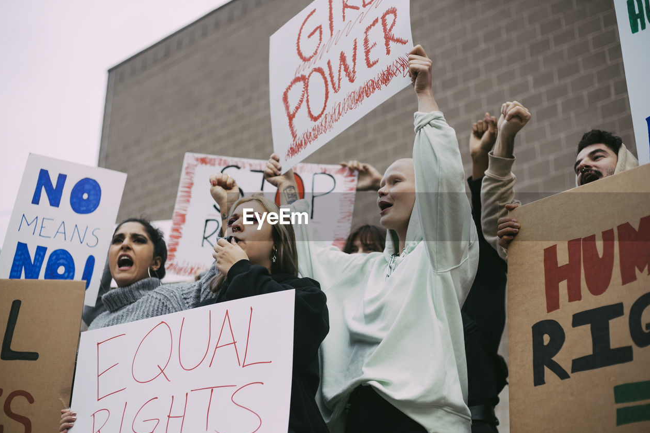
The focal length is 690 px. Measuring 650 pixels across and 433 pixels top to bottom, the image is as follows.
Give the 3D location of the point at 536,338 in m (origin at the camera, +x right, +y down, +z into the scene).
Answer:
(0.52, 0.30, 1.69)

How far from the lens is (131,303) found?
2.50 meters

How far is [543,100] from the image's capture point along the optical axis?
4.12 meters

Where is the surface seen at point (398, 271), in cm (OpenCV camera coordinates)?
(22, 17, 204)

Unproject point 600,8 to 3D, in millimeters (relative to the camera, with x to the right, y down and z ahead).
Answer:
(1614, -1220, 4012)

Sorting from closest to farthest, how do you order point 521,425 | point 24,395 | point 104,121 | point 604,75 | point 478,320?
point 521,425 < point 24,395 < point 478,320 < point 604,75 < point 104,121

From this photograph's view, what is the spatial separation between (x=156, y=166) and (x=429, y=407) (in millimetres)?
5136

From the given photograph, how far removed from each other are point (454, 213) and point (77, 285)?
1194 millimetres

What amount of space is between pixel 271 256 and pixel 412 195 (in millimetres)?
492

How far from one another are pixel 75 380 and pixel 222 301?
50 centimetres

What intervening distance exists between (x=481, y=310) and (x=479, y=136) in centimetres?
65

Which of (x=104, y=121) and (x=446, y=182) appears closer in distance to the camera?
(x=446, y=182)

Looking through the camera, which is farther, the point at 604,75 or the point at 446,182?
the point at 604,75

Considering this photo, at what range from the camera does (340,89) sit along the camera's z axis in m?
2.44

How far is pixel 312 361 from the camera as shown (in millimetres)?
1854

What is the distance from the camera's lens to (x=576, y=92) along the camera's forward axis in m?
3.99

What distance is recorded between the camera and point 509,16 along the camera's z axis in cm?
445

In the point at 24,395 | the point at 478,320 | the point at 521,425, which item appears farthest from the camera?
the point at 478,320

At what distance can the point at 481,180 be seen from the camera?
8.49ft

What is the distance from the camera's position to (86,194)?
2836 millimetres

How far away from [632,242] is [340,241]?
170 centimetres

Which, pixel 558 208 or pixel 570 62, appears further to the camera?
pixel 570 62

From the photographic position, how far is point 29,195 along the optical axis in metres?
2.73
